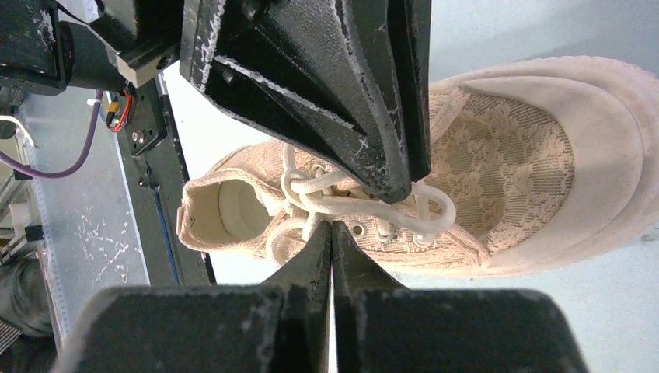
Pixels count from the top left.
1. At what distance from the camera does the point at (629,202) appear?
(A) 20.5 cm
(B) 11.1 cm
B
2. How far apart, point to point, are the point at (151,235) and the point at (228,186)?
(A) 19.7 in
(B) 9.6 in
B
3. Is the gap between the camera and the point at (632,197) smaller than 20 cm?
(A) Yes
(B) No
A
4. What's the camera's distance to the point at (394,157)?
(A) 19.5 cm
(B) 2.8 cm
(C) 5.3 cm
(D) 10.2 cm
D
